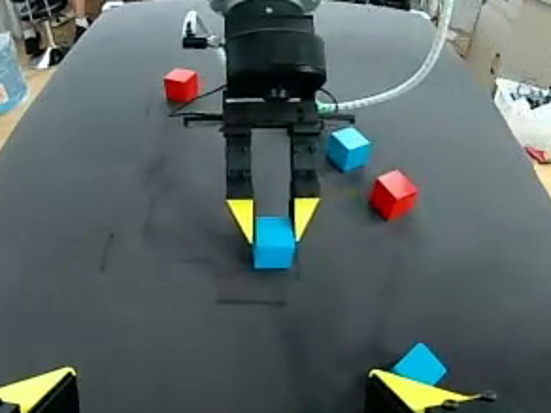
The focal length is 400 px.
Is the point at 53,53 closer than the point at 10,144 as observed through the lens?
No

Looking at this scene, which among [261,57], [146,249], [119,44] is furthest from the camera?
[119,44]

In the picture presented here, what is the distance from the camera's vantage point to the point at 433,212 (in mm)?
383

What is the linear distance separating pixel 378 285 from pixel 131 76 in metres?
0.431

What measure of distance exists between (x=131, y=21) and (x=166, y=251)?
54.1 cm

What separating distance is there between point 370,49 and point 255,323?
0.499m

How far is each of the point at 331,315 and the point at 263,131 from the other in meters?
0.230

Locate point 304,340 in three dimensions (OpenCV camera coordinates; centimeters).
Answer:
(2.4, 10.0, 28.7)

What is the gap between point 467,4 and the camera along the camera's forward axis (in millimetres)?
1998

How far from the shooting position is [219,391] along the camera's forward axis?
255 millimetres

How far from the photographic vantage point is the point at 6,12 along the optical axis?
2107 mm

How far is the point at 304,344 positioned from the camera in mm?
285

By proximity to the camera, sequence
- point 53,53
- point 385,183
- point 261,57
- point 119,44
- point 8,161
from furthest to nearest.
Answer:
point 53,53, point 119,44, point 8,161, point 385,183, point 261,57

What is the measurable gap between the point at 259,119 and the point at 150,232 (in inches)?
5.51

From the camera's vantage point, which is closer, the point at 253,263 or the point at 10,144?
the point at 253,263

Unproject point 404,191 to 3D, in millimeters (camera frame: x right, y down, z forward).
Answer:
(120, -15, 356)

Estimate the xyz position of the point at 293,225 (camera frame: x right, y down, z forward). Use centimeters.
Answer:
(1.4, 1.5, 32.0)

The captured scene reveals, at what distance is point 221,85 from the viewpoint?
0.506 metres

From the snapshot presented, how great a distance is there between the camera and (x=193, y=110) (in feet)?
1.525

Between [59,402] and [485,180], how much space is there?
466mm

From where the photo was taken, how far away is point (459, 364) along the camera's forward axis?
27.8 centimetres

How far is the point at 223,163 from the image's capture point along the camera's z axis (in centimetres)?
40.6

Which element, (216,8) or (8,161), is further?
(8,161)
